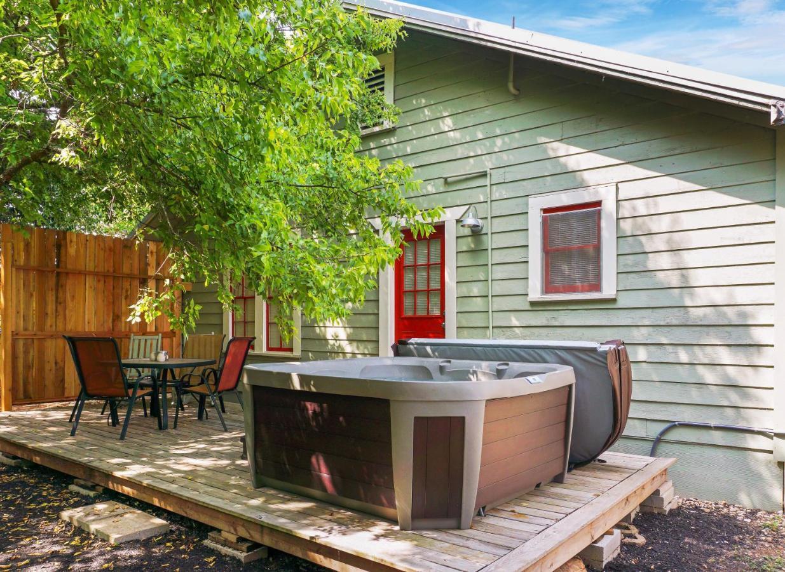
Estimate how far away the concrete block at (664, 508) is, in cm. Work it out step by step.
Edge pixels: (639, 508), (679, 505)
Real size ≈ 26.8 cm
Size in the image = √((679 − 639)² + (508 − 505)²) = 40 px
Focal length ≈ 580 px
Depth = focal length × real size ÷ size in the image = 580 × 26.8 ÷ 40 = 388.6 cm
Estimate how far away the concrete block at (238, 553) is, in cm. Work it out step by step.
Edge pixels: (203, 543), (268, 552)
Real size ≈ 33.9 cm
Size in the image = √((268 − 203)² + (552 − 543)²) = 66 px
Depth = focal length × real size ÷ size in the image = 580 × 33.9 ÷ 66 = 297.9 cm
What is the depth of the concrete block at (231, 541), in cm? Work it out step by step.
Edge pixels: (208, 533), (259, 548)
Real size ≈ 27.4 cm
Size in the image = √((259 − 208)² + (548 − 533)²) = 53 px
Depth = focal length × real size ÷ size in the image = 580 × 27.4 ÷ 53 = 299.8 cm
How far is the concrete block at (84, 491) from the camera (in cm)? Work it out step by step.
Edge pixels: (68, 487), (100, 493)
Real size ≈ 23.2 cm
Size in the image = √((100 − 68)² + (493 − 487)²) = 33 px
Depth = focal length × real size ÷ size in the image = 580 × 23.2 ÷ 33 = 407.8 cm
